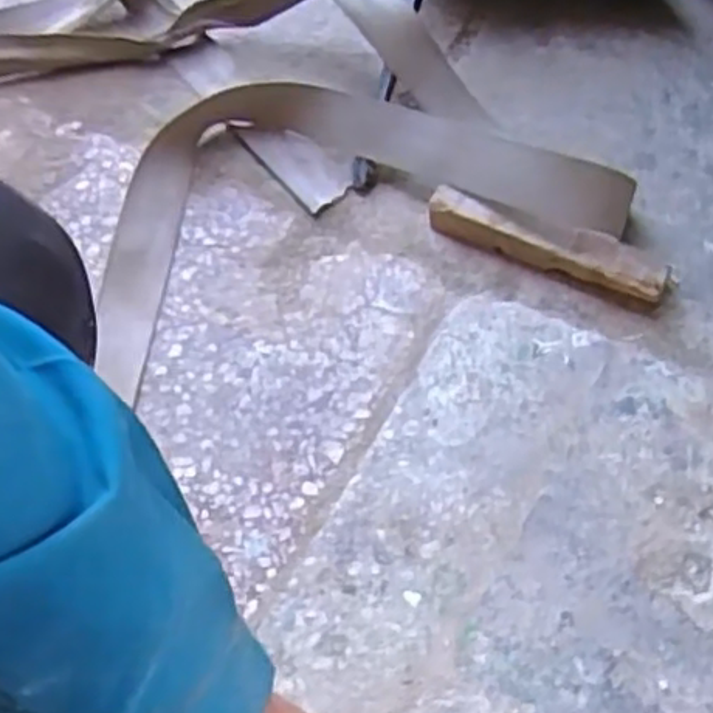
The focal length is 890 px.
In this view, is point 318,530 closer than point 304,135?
Yes

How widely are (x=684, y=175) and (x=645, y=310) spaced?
0.136 metres

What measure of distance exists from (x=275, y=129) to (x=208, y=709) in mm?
543

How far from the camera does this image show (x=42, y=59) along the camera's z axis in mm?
861

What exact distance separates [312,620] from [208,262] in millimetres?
309

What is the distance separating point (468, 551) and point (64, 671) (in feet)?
1.096

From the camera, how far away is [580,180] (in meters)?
0.659

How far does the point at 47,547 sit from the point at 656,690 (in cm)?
40.8

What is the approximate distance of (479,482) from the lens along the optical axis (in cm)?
62.0

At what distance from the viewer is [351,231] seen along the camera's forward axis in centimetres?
74.6

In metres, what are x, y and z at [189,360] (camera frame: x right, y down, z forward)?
(-0.126, 0.004, 0.697)

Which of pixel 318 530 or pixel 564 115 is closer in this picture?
pixel 318 530

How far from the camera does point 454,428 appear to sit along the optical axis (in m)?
0.643

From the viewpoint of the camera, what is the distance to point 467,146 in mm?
703

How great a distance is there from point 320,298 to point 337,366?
0.065 meters

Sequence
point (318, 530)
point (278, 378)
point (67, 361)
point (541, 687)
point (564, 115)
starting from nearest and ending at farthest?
1. point (67, 361)
2. point (541, 687)
3. point (318, 530)
4. point (278, 378)
5. point (564, 115)

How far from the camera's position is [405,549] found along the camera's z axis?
0.604 meters

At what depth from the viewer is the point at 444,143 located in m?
0.711

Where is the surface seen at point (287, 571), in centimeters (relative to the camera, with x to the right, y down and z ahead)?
(-4.6, 14.7, 60.9)

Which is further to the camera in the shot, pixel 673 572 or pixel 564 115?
pixel 564 115

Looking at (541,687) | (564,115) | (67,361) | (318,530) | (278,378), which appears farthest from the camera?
(564,115)

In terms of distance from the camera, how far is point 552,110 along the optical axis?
2.560ft

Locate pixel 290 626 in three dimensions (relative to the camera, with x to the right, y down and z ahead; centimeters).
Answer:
(-4.3, 18.0, 59.0)
